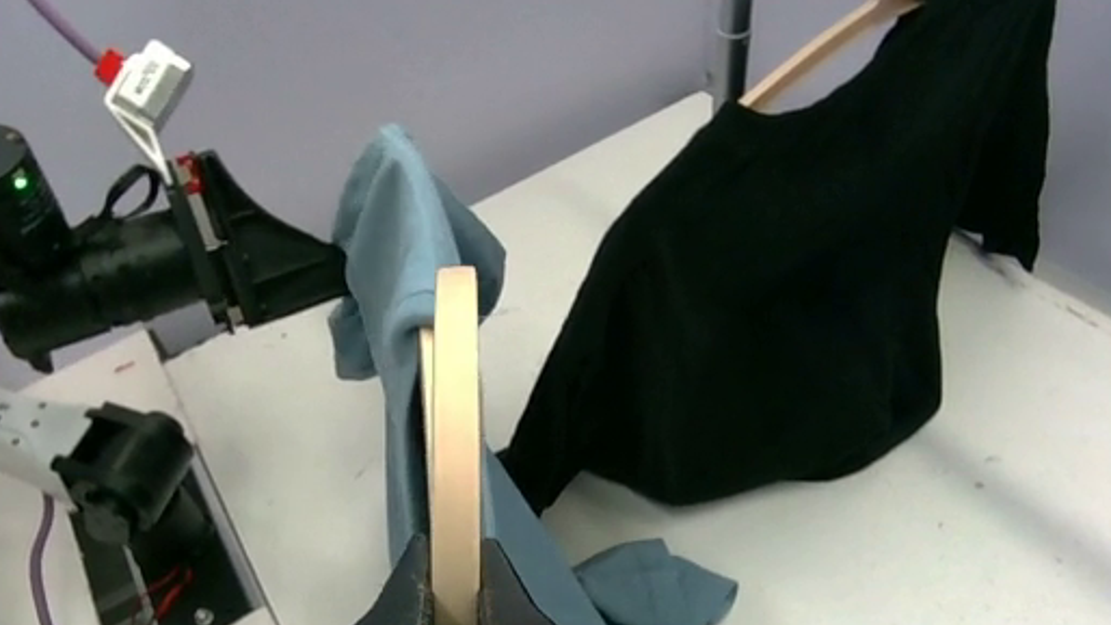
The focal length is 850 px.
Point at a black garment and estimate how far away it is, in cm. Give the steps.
Position in the image: (746, 342)
Endpoints: (616, 479), (1052, 29)
Apparent size = √((1052 - 616)² + (479 - 29)²) = 627 px
Real size ≈ 44.0 cm
Depth = focal length × real size / apparent size = 850 × 44.0 / 627 = 59.6 cm
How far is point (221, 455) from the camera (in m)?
0.783
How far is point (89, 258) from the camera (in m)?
0.452
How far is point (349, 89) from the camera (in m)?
0.851
